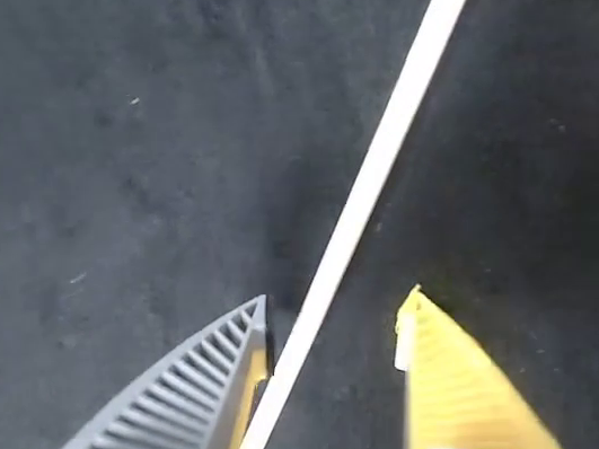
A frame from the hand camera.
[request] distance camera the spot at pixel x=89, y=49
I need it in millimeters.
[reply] 120mm
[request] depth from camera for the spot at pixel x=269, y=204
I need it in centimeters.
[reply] 12.3cm
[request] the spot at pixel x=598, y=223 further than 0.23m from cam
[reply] no
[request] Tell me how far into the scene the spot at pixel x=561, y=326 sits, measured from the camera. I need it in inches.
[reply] 4.8in
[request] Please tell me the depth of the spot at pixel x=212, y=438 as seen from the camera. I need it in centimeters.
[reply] 8.5cm
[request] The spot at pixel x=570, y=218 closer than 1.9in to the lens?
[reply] no
